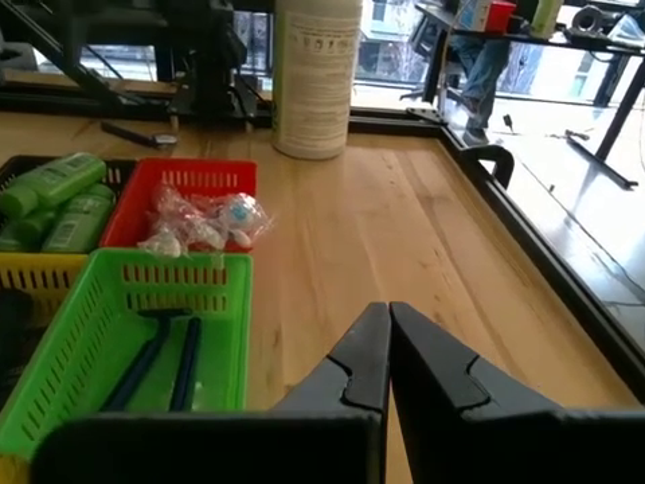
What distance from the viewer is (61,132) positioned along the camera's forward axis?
0.591 metres

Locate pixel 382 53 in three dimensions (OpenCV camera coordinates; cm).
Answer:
(47.0, -146.9, 334.6)

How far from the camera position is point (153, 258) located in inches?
12.62

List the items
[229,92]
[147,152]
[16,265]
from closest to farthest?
[16,265], [147,152], [229,92]

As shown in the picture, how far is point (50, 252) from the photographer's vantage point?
327 millimetres

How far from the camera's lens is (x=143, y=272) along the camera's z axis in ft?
1.071

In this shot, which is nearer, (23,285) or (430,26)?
(23,285)

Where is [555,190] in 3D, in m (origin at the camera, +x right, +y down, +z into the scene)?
(1.420, -0.315, 2.539)

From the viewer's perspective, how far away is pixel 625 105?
108.20 inches

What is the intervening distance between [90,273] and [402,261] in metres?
0.273

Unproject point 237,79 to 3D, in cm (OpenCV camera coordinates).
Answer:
(-12.9, -24.7, 67.2)

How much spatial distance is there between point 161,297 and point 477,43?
292.5cm

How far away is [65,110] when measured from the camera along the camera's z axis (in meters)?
0.637

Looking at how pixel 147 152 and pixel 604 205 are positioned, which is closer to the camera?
pixel 147 152

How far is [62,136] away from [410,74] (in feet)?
10.651

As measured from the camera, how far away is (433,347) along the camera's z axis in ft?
0.250

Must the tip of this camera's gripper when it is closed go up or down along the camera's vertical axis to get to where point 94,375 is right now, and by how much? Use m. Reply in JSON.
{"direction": "down", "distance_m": 0.069}

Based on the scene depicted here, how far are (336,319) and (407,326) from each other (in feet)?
0.925

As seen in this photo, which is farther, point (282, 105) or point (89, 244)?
point (282, 105)

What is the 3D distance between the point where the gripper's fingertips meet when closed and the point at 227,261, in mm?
234

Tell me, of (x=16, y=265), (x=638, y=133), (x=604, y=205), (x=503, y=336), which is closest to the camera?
(x=16, y=265)

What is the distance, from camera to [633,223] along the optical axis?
7.509ft

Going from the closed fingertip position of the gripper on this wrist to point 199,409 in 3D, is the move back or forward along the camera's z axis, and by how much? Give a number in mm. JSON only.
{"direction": "forward", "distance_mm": 176}

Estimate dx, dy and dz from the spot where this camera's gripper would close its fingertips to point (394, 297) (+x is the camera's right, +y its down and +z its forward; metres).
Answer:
(0.048, 0.032, 0.285)

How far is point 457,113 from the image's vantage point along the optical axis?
313.5 cm

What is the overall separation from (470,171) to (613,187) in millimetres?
2659

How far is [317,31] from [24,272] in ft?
1.263
